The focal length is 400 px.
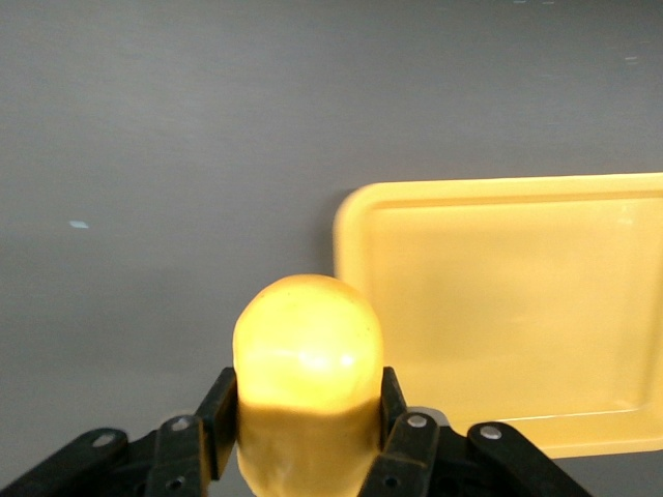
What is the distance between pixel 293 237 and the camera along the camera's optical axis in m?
0.34

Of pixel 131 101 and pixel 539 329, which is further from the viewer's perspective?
pixel 539 329

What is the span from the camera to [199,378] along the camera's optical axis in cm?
36.6

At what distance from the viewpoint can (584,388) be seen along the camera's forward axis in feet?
1.29

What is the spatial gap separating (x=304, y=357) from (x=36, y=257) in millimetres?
308

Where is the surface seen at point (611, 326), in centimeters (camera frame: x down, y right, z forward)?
(7.0, 26.4, 37.9)

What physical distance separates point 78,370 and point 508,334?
15.48 inches

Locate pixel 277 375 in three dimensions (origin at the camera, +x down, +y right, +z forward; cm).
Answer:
(4.3, -2.0, 14.0)

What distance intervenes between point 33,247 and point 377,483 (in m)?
0.36

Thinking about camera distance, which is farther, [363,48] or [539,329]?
[539,329]

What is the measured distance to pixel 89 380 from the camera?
0.36 meters

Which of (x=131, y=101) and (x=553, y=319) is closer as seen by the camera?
(x=131, y=101)

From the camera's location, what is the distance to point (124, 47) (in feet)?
0.98

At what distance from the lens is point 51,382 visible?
35.8cm

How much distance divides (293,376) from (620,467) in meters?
0.46

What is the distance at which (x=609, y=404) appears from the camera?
398mm

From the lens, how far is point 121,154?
318mm

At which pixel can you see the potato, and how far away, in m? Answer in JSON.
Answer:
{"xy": [308, 378], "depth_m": 0.138}
